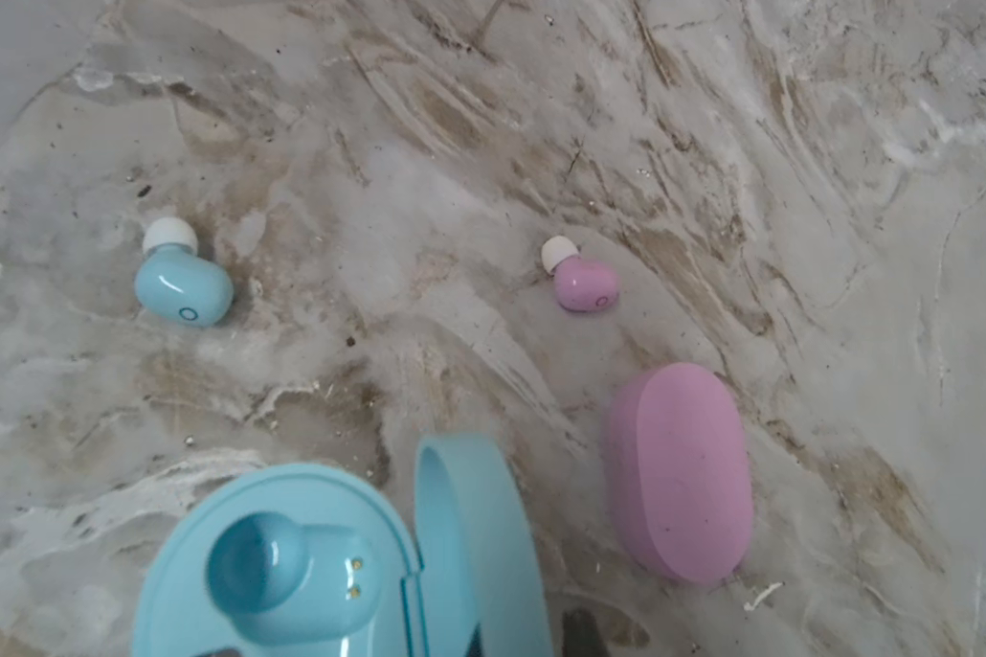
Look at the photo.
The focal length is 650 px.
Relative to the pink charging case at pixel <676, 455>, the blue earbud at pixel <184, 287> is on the left in the image.
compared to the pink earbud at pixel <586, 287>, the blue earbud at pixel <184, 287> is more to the left in this shot.
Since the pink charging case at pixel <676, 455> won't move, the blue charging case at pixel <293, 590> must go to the right in the image to meet it.
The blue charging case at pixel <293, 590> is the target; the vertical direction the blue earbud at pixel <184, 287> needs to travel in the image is down.
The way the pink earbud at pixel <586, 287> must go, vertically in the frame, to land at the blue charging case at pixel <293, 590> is down.
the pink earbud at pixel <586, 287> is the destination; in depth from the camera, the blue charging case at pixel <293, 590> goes farther
